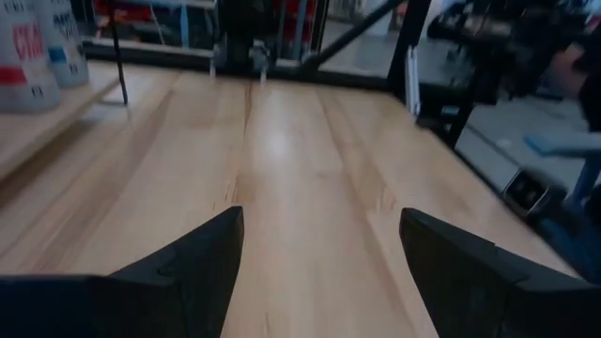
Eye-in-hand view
Q: to reach the can @ (30, 92) the gripper should move how much each direction in its frame
A: 0.286 m left, 0.027 m up, 0.215 m forward
